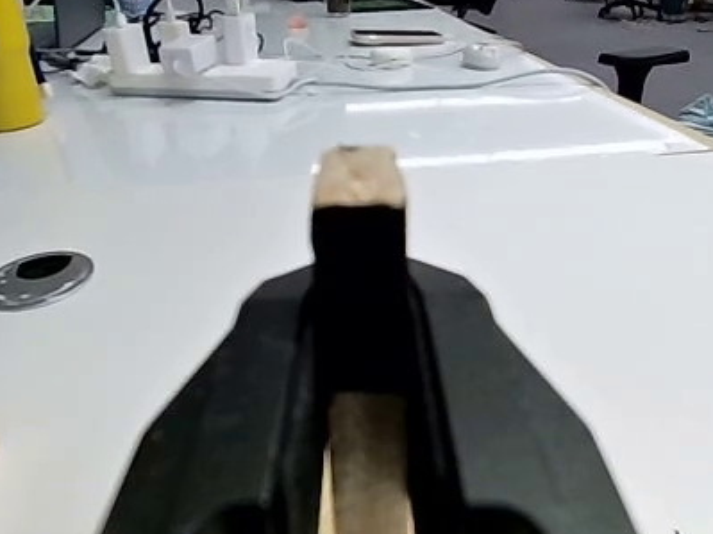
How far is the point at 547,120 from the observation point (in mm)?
497

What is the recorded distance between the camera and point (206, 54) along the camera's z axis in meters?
0.586

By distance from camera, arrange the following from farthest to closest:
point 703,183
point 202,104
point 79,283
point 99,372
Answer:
point 202,104 > point 703,183 > point 79,283 > point 99,372

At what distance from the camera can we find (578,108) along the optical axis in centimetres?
52.7

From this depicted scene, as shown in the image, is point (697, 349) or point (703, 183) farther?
point (703, 183)

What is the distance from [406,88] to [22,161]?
14.95 inches

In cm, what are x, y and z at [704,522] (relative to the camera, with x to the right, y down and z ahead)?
(10.5, 7.7, 16.8)

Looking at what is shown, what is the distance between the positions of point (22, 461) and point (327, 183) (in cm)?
17.3

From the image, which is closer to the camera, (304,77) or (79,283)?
(79,283)

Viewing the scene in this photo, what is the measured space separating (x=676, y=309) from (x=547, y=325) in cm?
6.3

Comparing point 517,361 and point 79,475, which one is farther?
point 79,475

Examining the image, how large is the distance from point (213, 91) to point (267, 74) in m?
0.060

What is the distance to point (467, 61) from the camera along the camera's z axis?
681mm

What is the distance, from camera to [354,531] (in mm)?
90

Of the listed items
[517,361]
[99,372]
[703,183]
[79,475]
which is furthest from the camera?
[703,183]

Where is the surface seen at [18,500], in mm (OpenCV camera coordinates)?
(-108, 75, 172)

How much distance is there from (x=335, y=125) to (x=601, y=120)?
0.240 meters

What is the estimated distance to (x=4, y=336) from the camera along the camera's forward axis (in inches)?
9.42

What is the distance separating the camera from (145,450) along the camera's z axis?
60mm

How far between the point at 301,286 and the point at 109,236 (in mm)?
268

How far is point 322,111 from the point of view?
20.72 inches

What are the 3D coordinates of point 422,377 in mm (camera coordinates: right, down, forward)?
(8, 13, 66)

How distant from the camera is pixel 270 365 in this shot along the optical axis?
68 mm
